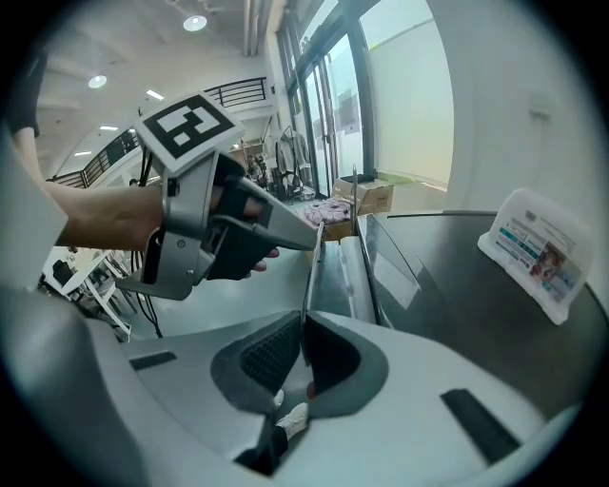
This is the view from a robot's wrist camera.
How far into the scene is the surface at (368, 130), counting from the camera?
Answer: Approximately 112.7cm.
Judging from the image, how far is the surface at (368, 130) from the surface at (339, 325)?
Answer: My estimate is 165.7cm.
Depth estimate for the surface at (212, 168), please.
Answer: Around 7.5cm.
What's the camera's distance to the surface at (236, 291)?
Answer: Close to 118.1cm.
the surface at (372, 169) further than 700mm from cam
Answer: yes
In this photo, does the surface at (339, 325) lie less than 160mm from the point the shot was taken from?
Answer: yes
